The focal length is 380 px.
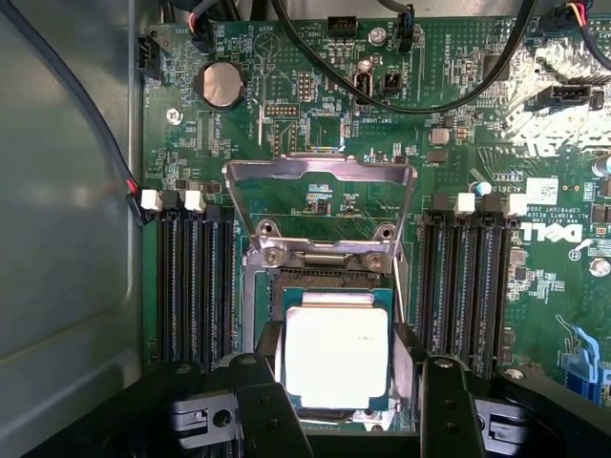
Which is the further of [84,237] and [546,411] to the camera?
[84,237]

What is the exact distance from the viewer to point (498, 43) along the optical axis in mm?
164

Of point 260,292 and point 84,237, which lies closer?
point 84,237

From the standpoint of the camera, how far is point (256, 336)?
0.184m

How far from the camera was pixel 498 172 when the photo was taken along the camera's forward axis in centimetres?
16.7

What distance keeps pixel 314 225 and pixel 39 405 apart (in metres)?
0.127

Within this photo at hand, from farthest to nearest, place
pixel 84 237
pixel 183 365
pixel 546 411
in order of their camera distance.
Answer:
pixel 84 237, pixel 183 365, pixel 546 411

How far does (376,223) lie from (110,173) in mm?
122

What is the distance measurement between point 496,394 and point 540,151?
0.116 meters

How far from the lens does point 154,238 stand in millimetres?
185

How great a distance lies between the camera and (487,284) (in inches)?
6.64

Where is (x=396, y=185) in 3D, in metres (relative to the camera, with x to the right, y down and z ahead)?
(0.042, -0.022, 0.173)

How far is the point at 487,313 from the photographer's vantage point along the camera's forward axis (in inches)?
6.67

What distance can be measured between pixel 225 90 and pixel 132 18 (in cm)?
5.5

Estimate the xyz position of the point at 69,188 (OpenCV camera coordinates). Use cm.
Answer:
(-8.9, -1.7, 14.1)

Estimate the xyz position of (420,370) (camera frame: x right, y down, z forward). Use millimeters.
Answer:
(34, 41, 111)

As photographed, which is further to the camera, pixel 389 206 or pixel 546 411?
pixel 389 206

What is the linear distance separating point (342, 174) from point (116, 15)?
13.0 centimetres

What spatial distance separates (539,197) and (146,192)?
0.575 ft

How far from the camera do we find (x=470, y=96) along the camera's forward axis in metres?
0.155

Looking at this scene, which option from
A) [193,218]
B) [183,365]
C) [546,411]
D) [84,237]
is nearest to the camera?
[546,411]

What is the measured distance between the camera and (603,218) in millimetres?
163

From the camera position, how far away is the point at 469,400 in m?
0.085
